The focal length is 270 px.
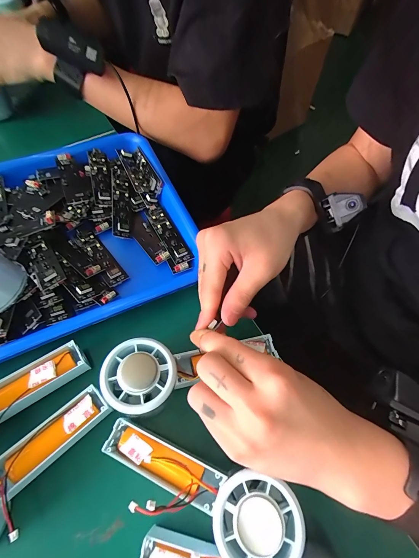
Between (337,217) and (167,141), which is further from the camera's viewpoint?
(167,141)

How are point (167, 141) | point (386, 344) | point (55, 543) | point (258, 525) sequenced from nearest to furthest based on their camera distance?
point (258, 525) → point (55, 543) → point (386, 344) → point (167, 141)

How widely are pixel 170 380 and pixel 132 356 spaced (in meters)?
0.036

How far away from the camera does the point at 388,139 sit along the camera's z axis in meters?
0.308

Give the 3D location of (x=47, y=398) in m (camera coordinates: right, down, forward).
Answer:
(-0.148, 0.109, 0.247)

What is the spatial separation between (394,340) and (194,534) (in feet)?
0.859

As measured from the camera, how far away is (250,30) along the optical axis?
12.40 inches

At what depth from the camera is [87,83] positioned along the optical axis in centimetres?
36.5

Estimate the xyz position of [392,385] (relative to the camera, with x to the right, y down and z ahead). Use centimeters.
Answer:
(13.8, 8.0, 20.4)

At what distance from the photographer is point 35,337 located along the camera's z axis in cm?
24.6

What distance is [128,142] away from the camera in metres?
0.378

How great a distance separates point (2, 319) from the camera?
0.796ft

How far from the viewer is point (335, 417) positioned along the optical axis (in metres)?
0.181

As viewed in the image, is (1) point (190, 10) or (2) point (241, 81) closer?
(1) point (190, 10)

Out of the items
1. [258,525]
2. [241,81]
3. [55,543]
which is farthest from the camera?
[241,81]

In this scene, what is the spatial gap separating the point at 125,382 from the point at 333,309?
26.3cm

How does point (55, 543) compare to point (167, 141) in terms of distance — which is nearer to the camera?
point (55, 543)

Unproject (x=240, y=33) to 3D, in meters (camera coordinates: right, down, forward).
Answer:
(0.036, -0.286, 0.315)

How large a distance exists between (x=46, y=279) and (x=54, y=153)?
19.9 centimetres

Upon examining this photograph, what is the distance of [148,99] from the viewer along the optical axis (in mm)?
355

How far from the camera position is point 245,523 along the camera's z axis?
17.3 cm

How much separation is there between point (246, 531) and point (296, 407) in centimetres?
8.8

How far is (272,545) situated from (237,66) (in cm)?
45.6
